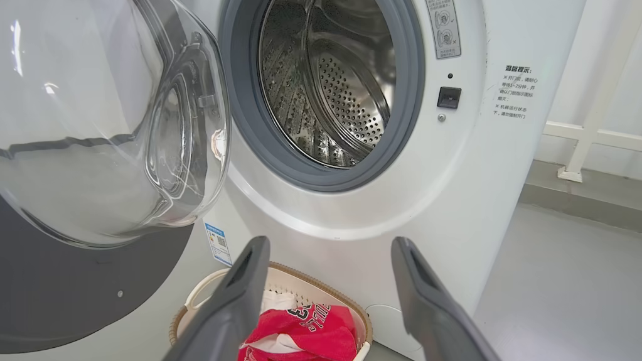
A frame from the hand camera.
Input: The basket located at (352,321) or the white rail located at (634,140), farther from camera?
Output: the white rail
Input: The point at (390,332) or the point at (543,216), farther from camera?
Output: the point at (543,216)
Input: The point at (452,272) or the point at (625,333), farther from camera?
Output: the point at (625,333)
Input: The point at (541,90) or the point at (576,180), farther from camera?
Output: the point at (576,180)
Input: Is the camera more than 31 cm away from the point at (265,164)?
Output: yes
